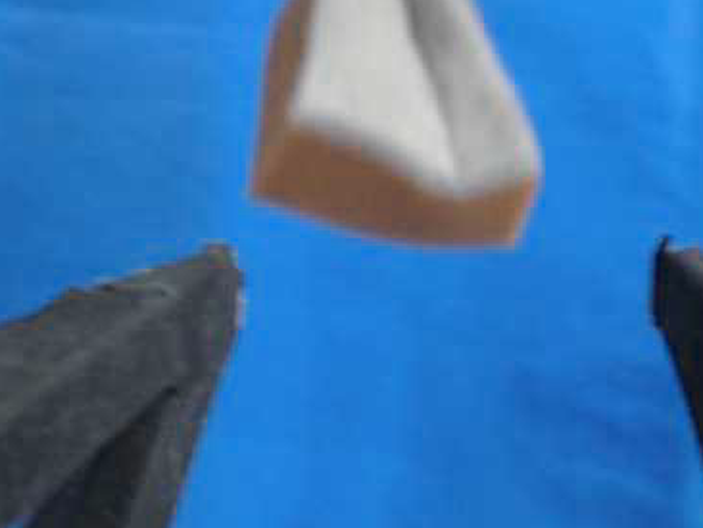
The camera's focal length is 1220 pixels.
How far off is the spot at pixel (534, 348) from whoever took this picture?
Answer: It's about 13.6 inches away.
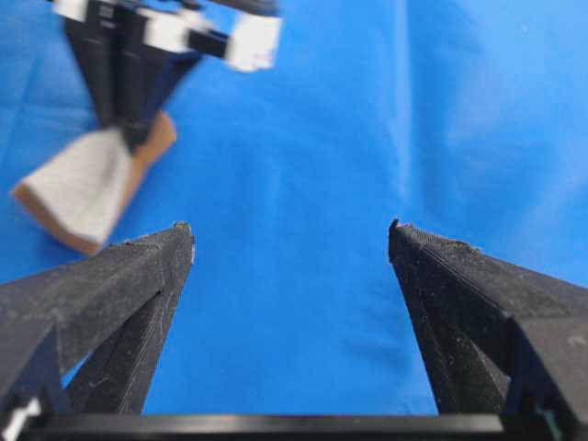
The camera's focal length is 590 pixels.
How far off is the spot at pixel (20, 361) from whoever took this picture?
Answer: It's about 3.5 inches away.
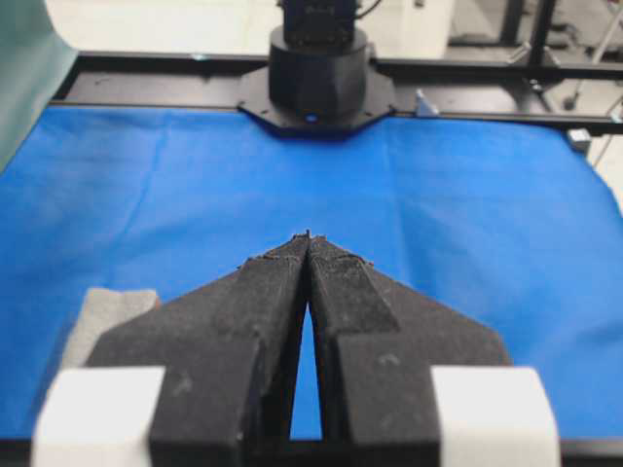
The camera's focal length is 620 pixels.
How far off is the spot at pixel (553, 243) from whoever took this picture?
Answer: It's about 22.8 inches away.
